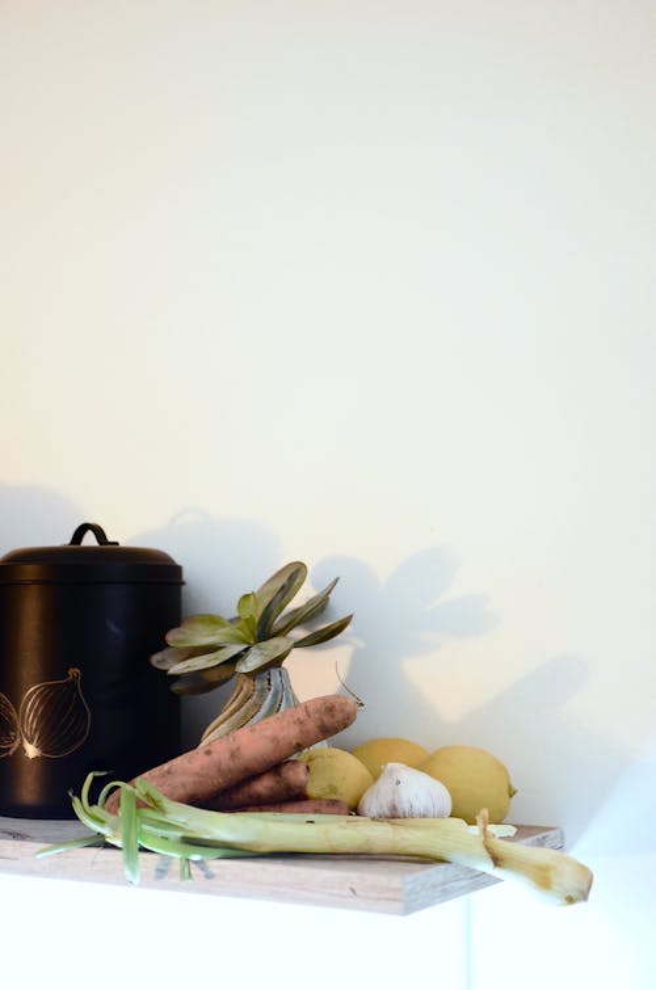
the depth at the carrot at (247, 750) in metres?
about 1.19 meters

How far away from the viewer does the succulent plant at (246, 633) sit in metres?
about 1.31 meters

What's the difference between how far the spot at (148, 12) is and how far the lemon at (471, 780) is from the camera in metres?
about 0.36 meters

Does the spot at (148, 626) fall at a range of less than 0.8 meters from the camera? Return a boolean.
false

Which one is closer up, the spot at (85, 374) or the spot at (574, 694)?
the spot at (574, 694)

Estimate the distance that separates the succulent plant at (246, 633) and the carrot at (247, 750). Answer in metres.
about 0.14 meters

